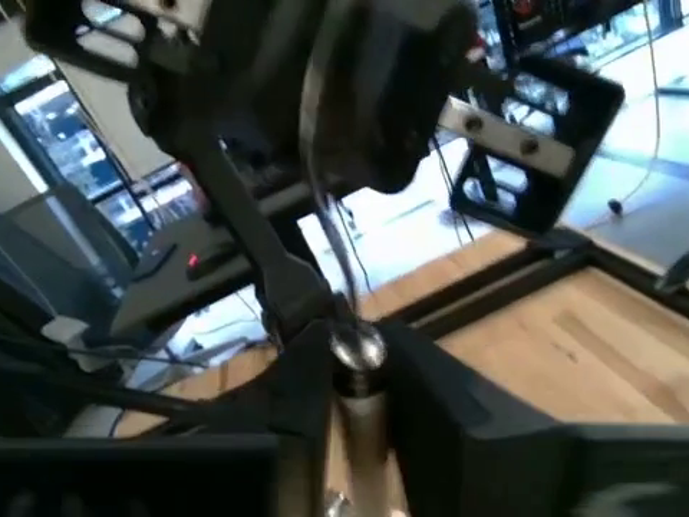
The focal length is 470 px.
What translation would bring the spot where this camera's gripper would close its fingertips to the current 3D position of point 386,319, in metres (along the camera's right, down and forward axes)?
(0.056, 0.067, 0.556)

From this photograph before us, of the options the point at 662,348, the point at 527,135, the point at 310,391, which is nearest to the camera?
the point at 310,391

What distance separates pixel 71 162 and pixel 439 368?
10.946 ft

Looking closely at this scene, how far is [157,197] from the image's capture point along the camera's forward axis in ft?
9.78

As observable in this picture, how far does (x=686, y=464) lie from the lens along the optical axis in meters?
0.04

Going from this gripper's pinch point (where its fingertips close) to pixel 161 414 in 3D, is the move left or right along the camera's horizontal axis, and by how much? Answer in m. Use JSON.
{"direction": "left", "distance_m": 0.232}

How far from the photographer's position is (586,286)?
589 mm

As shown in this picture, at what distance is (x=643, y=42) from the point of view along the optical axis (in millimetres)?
3067

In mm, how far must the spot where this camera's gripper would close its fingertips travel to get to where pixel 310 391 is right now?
41

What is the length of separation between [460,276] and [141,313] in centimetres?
61.9

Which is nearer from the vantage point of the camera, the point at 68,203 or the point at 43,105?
the point at 68,203

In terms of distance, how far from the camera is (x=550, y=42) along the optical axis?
2.13 meters

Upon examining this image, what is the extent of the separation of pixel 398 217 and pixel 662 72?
77.84 inches

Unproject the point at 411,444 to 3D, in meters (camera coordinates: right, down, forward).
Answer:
(0.011, 0.032, 0.080)

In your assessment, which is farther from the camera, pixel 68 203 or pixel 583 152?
pixel 68 203

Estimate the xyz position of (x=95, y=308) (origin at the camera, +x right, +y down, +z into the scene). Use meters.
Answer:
(-1.150, 0.229, 2.063)

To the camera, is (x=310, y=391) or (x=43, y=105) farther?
(x=43, y=105)

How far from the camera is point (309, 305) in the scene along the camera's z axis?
1.436 ft

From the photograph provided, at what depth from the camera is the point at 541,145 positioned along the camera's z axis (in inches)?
6.31

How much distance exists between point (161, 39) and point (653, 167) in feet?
9.34

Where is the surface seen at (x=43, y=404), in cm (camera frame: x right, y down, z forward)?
(-36.2, 17.6, 53.1)

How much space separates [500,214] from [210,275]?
0.84 metres

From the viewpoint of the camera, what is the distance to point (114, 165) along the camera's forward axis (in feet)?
9.54

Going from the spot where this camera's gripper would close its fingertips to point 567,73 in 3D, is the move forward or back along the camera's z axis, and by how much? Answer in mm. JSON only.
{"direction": "forward", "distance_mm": 52}

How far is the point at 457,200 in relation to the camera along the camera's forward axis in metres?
0.18

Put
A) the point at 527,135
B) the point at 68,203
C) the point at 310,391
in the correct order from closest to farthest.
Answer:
the point at 310,391 < the point at 527,135 < the point at 68,203

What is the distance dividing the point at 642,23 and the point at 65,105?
3.61 meters
